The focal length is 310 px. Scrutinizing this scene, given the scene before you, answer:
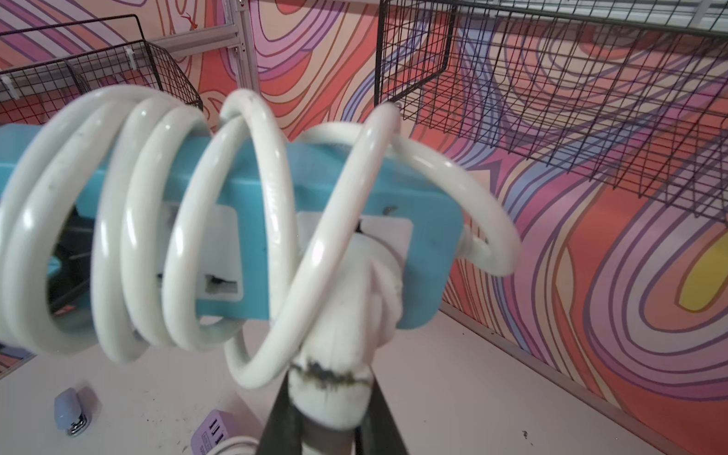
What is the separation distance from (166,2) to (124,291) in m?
0.604

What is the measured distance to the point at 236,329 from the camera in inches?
3.89

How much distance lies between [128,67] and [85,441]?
0.507 meters

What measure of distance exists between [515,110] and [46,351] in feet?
1.517

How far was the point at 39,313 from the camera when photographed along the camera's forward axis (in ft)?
0.210

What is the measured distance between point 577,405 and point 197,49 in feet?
2.655

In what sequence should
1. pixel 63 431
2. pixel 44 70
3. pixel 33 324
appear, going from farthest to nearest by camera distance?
pixel 63 431 > pixel 44 70 > pixel 33 324

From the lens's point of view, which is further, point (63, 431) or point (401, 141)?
point (63, 431)

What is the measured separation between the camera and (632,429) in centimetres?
49.3

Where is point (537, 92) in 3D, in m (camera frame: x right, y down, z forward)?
(0.202, -0.151, 0.387)

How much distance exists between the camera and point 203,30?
513 mm

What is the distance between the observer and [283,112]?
0.637m

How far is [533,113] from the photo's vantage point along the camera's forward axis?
0.399 metres

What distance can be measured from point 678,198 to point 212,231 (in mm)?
474

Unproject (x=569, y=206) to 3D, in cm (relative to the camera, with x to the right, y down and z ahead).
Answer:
(26.3, -2.8, 43.8)

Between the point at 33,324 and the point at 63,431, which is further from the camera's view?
the point at 63,431

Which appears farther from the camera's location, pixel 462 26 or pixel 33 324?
pixel 462 26

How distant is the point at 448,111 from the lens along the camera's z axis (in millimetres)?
457

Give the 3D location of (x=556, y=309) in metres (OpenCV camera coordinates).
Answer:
(0.286, 0.113, 0.518)

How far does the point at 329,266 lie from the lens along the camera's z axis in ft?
0.223

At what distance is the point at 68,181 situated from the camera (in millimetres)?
61

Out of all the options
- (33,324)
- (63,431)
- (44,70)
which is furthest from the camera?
(63,431)

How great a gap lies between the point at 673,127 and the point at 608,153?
0.173 ft
